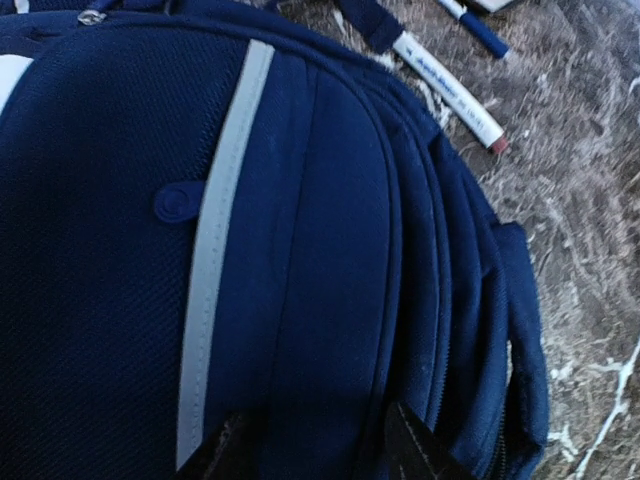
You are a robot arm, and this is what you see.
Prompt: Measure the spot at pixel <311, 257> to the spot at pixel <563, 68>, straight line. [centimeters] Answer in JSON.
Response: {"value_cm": 25.4}

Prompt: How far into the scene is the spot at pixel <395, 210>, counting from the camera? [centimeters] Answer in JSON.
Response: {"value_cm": 10.5}

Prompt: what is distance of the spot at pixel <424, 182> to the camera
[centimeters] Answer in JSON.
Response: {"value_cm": 11.3}

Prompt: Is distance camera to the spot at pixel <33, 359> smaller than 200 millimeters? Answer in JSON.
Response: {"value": true}

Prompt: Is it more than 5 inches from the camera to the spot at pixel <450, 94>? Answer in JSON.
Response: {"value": true}

